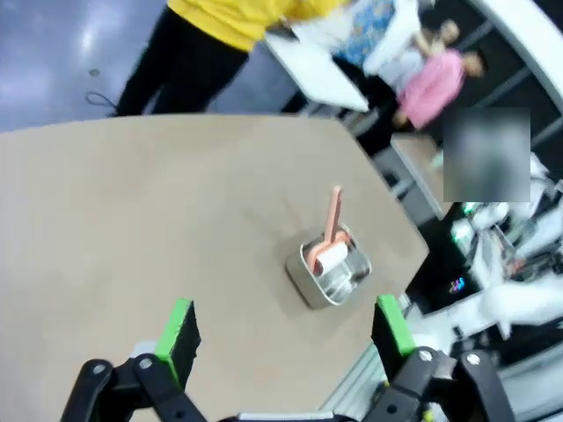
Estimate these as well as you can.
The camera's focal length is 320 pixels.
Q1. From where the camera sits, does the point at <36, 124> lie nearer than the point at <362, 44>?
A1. Yes.

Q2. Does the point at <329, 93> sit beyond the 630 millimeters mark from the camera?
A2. Yes.

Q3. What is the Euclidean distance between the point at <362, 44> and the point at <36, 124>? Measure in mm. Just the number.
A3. 1915

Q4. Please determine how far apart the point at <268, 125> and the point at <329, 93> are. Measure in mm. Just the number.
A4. 611

